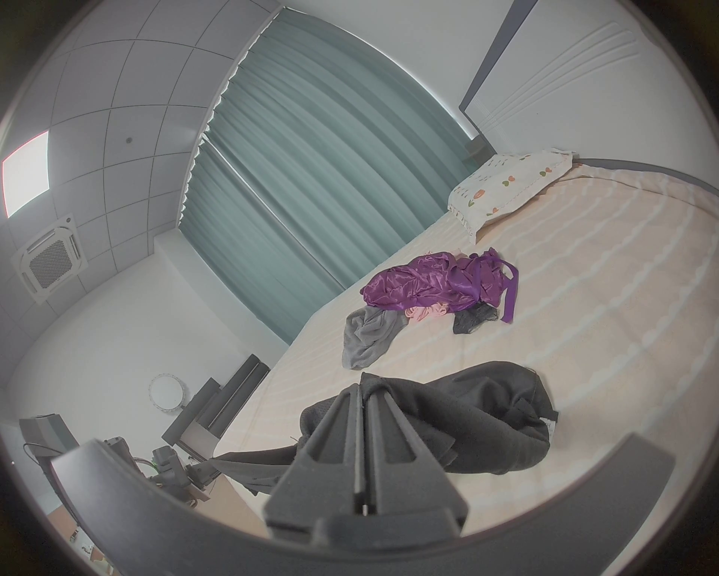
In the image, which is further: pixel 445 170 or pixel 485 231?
pixel 445 170

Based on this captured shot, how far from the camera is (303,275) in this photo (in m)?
2.08

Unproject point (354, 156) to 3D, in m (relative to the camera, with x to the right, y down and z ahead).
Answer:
(-0.040, -1.033, 1.348)

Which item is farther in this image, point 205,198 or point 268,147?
point 205,198

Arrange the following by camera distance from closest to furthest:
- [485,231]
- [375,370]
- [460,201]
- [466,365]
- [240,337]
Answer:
1. [466,365]
2. [375,370]
3. [485,231]
4. [460,201]
5. [240,337]

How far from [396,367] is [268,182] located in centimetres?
196.4

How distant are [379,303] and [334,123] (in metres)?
1.54

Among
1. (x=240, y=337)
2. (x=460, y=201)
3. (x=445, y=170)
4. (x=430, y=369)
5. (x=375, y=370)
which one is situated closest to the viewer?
(x=430, y=369)

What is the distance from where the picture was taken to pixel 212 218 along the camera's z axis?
206.7cm

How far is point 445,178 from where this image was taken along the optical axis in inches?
49.72

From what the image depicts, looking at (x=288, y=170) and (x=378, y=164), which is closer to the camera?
(x=378, y=164)

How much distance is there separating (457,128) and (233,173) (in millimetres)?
2158

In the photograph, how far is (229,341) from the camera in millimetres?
2472

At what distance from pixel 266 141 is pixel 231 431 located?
2.27 m

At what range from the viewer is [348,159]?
137.3 centimetres

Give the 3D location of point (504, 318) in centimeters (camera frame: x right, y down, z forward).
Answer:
(24.9, 5.2, 28.3)

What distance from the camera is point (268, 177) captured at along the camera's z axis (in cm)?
161.0

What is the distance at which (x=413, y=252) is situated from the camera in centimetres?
102.0

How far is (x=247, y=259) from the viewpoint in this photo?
7.268ft

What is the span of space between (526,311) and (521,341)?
2.37 inches

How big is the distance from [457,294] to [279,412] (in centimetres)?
74.2

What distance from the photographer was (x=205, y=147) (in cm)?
158.1

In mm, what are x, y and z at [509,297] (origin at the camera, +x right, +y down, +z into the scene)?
(275, 18, 300)
